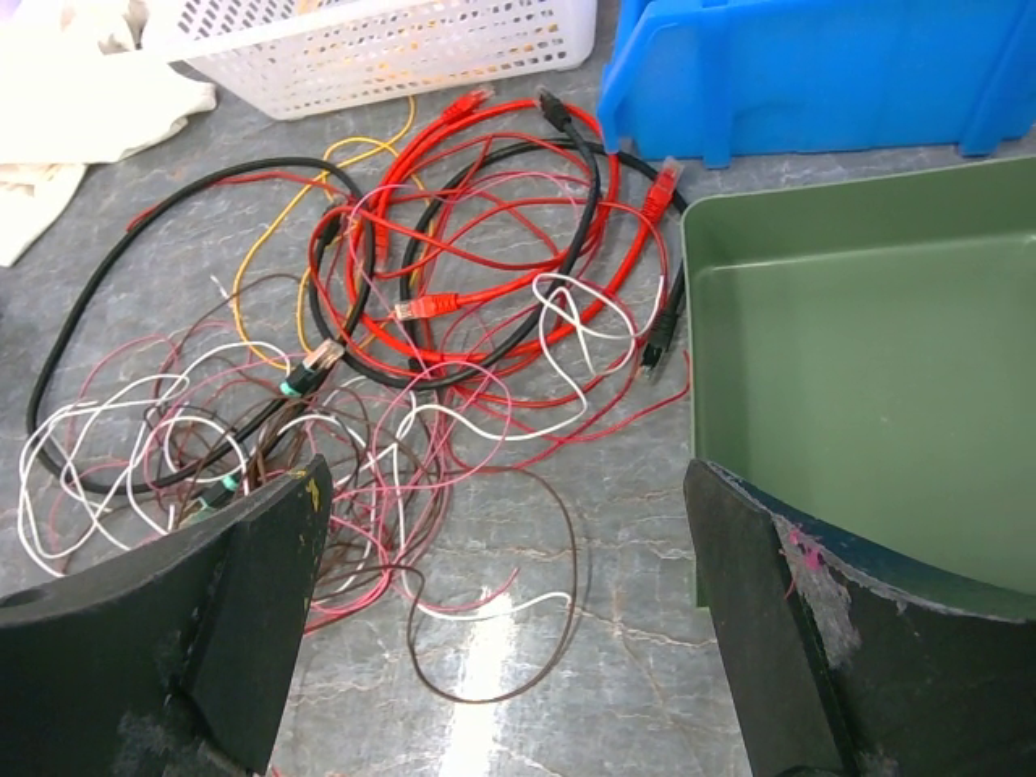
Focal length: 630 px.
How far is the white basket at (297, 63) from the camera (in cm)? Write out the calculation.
Real size ≈ 29.1 cm
Opposite edges: (167, 59), (585, 59)
Size in the image = 585 − 167 = 418 px
Depth = focal length × real size / size in the image = 630 × 29.1 / 418 = 43.9 cm
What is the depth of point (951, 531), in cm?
27.8
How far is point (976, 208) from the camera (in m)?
0.303
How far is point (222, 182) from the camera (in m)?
0.526
